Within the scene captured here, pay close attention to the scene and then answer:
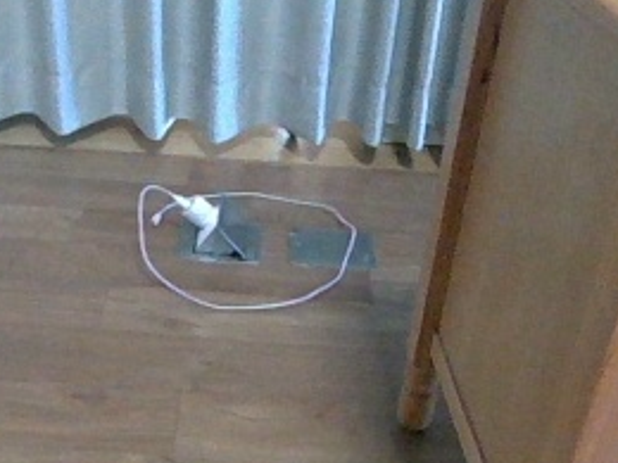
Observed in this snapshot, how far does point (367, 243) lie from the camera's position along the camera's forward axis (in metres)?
1.438

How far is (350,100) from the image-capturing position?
5.640 feet

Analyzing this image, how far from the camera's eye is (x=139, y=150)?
1684 millimetres

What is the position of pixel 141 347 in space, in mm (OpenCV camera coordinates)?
(-200, 139, 1114)

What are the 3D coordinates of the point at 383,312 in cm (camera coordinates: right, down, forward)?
(9.6, 10.7, 125.5)

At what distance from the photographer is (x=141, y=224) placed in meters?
1.418

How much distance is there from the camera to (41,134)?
5.609 feet

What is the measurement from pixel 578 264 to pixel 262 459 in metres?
0.489

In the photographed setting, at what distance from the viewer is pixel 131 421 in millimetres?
985

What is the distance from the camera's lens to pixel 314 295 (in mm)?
1276

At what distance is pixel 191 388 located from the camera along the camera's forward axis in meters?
1.055

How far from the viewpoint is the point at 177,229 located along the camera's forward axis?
1.414m

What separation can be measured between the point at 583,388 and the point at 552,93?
0.197 metres

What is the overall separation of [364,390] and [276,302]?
213mm

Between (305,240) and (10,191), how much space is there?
0.474 meters

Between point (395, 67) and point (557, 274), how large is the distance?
1.113 metres

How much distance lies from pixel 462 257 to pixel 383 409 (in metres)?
0.262

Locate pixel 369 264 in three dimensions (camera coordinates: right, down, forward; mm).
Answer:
(84, 50, 1381)
